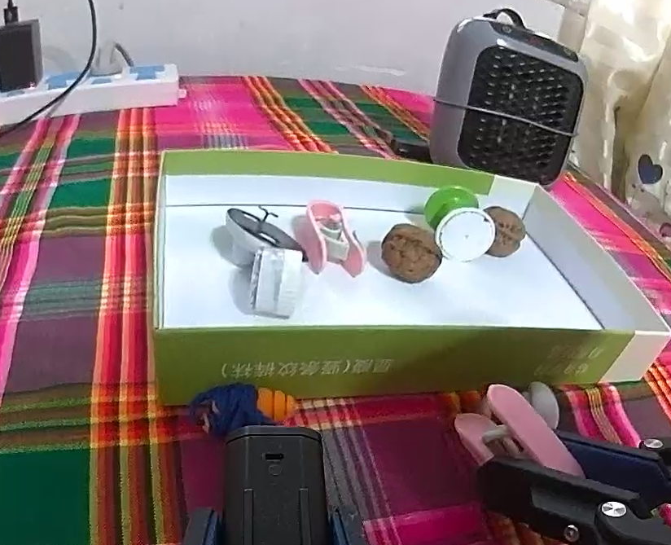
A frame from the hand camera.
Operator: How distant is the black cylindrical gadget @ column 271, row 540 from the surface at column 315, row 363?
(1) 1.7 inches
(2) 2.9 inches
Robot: 2
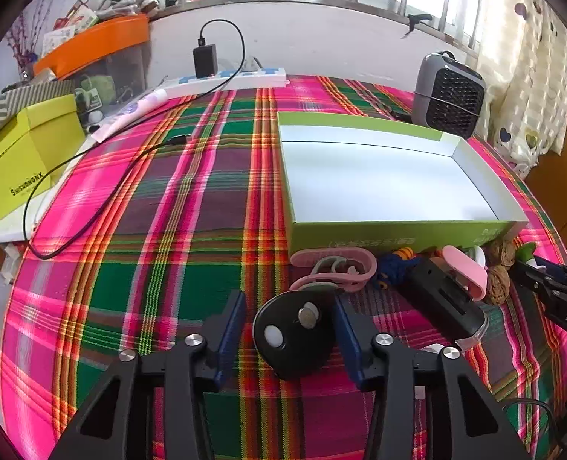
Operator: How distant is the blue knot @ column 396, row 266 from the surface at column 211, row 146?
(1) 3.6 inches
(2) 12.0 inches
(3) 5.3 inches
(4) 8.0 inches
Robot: 4
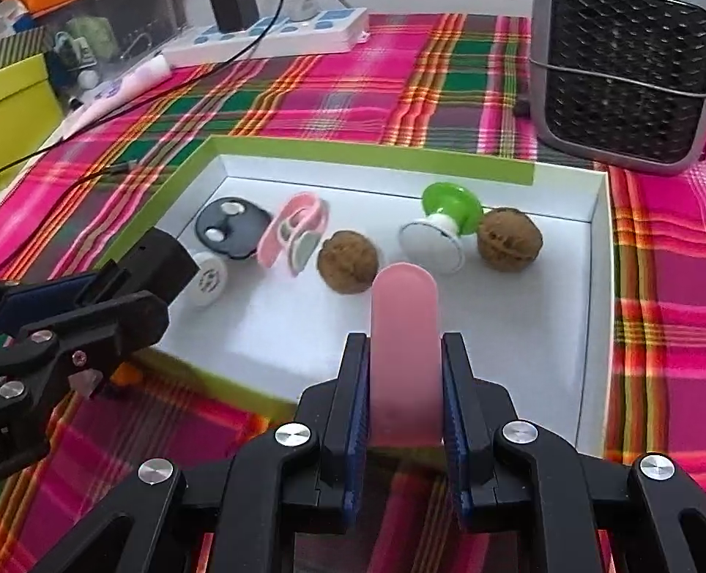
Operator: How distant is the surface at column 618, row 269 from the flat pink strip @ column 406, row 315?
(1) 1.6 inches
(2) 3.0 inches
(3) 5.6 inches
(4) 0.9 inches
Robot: 3
